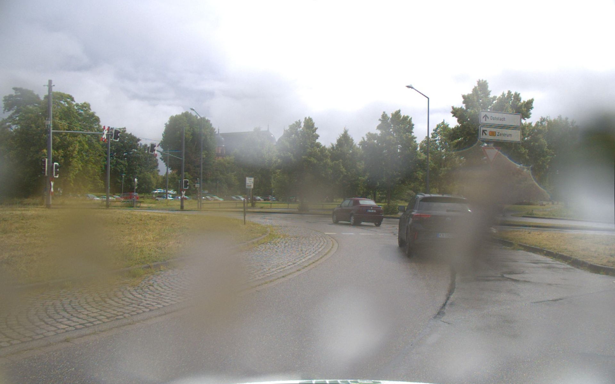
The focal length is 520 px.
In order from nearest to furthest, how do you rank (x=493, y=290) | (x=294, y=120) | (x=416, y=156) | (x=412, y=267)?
(x=493, y=290) < (x=412, y=267) < (x=416, y=156) < (x=294, y=120)

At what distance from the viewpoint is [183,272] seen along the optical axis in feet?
28.4

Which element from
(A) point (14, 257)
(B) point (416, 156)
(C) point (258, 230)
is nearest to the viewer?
(A) point (14, 257)

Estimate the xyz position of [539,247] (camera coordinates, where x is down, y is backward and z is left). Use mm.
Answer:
(1645, -15220, -6674)

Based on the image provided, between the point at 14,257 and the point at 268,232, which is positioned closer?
the point at 14,257

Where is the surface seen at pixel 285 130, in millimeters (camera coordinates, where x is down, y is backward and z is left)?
(-5746, -53534, 2843)

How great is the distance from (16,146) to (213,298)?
190ft

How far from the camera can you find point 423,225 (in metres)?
12.2

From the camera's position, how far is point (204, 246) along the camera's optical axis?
11290 mm

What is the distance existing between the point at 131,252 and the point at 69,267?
1416 mm

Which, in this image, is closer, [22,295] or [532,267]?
[22,295]

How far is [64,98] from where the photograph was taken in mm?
64001

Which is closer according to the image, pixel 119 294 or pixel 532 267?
pixel 119 294

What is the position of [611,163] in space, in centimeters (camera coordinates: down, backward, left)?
(-53, -1113, -645)

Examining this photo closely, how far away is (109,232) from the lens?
549 inches

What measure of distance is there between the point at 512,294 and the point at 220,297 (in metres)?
4.43

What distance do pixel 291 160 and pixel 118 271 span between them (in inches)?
1721

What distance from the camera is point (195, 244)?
39.0 ft

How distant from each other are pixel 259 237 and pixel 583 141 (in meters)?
60.8

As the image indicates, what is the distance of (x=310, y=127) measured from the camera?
175 feet

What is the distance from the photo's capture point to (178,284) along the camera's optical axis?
25.4 feet

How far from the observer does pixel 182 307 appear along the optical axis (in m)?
6.53

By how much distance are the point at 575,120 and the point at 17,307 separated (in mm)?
67841
